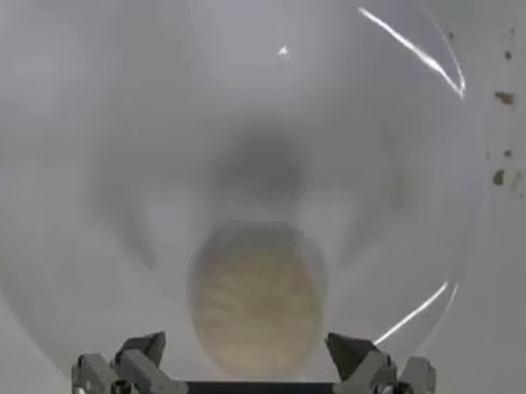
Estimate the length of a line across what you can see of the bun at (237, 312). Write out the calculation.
True size ~ 8.6 cm
Endpoints: (192, 312), (320, 312)
Apparent size = 320 - 192 = 128 px
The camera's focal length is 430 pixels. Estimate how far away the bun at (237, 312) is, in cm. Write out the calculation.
Distance from the camera = focal length * true size / apparent size = 430 * 8.6 / 128 = 28.9 cm
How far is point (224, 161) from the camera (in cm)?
27.7
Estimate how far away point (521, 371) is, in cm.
30.1
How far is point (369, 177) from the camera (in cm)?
28.0
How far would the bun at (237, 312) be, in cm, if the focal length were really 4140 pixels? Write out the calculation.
Distance from the camera = focal length * true size / apparent size = 4140 * 8.6 / 128 = 278.2 cm
